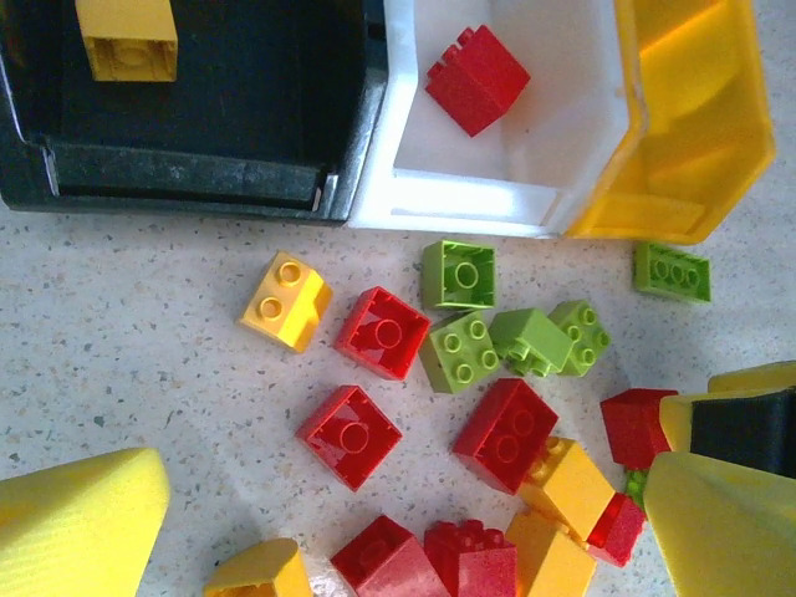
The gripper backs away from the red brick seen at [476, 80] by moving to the left.
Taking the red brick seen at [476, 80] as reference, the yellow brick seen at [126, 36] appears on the left side in the photo.
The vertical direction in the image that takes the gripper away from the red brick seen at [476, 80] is down.
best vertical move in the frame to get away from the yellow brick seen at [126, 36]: down
